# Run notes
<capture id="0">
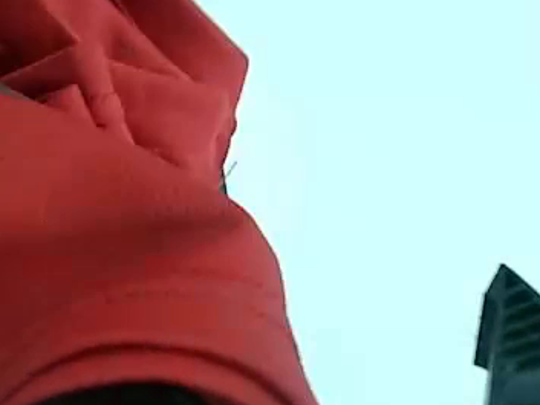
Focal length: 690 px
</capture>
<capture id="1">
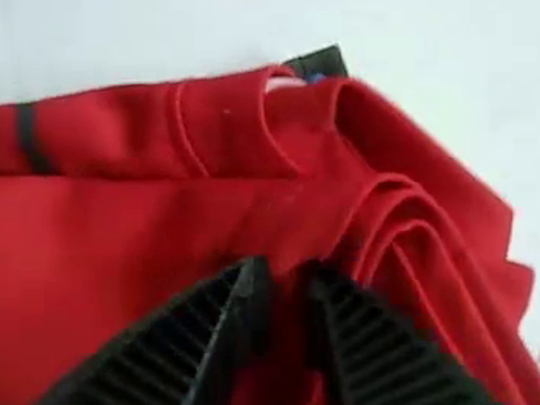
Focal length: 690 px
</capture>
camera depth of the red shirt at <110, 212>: 165 mm
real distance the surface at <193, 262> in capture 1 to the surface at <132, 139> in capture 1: 39 mm
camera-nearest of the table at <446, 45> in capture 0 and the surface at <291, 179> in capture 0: The surface at <291, 179> in capture 0
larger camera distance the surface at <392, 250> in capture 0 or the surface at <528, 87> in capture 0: The surface at <528, 87> in capture 0
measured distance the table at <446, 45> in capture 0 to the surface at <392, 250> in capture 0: 101 mm
